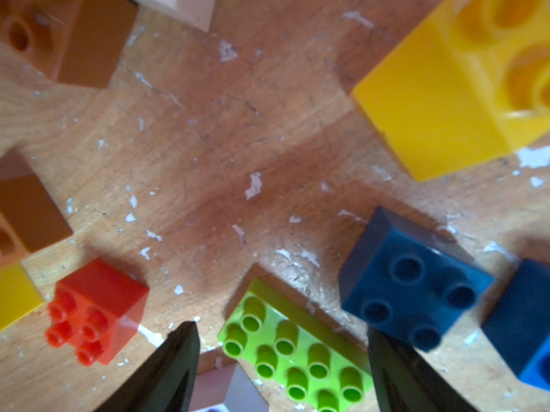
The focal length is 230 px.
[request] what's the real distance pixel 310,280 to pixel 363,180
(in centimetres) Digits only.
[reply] 4.5
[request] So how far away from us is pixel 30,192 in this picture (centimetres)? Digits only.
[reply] 10.9
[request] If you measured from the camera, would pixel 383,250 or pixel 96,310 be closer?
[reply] pixel 383,250
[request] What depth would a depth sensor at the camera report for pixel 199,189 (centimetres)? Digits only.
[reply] 9.7
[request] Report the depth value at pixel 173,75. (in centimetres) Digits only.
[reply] 8.5
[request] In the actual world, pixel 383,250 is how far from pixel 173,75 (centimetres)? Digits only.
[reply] 9.2
